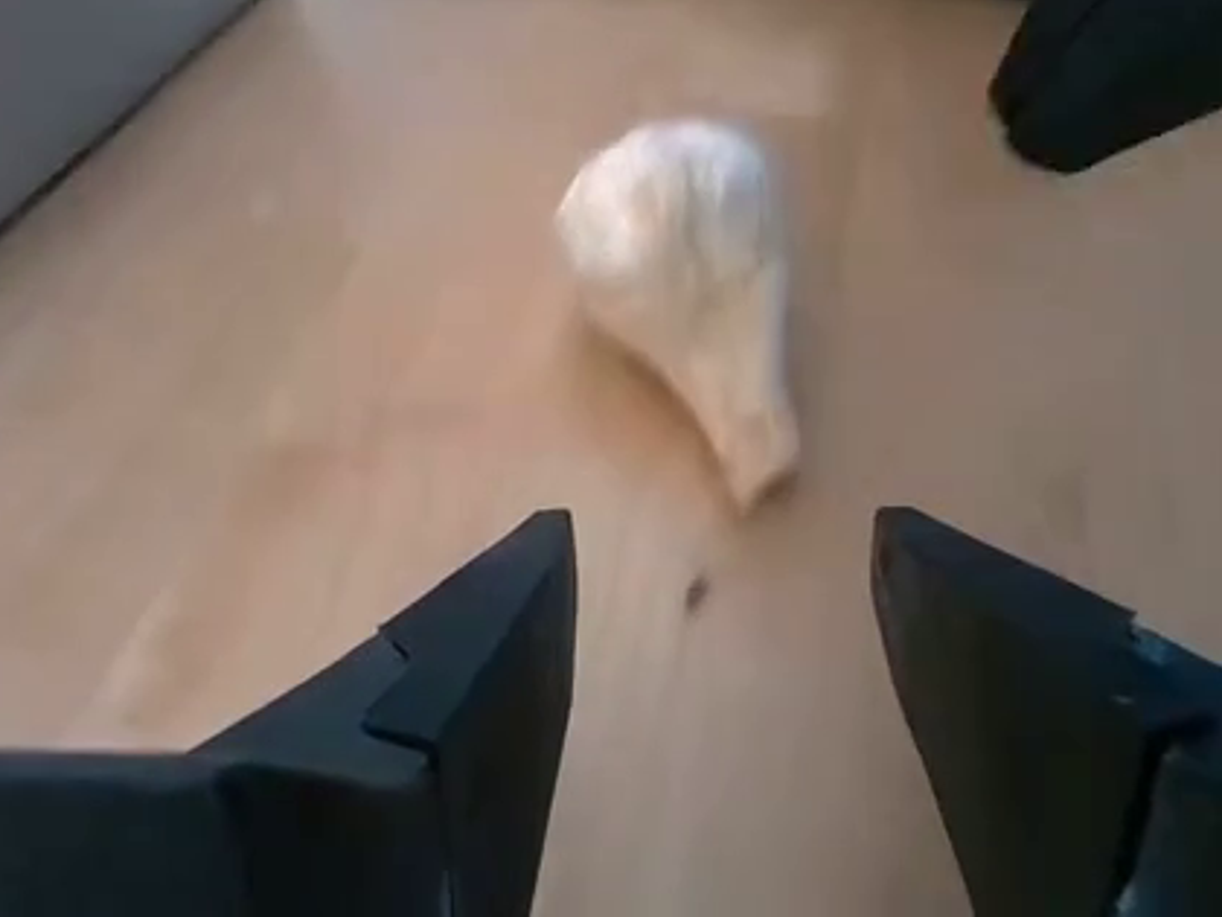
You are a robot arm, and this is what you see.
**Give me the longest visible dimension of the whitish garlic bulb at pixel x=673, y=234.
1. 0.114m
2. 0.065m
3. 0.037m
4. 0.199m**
2

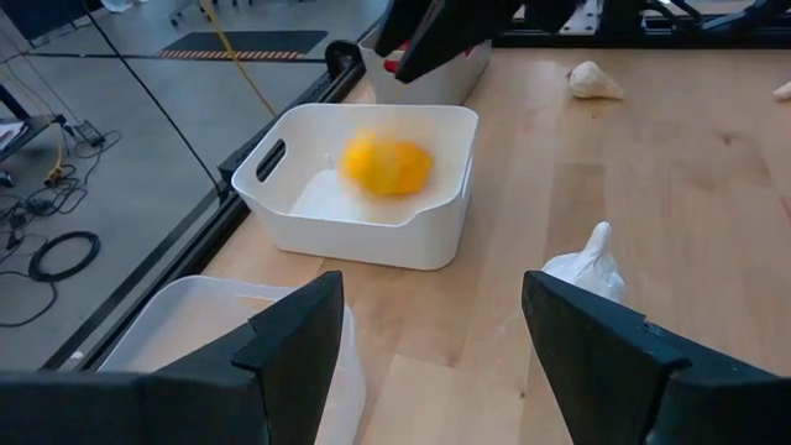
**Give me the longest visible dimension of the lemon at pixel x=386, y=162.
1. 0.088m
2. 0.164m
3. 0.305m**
1

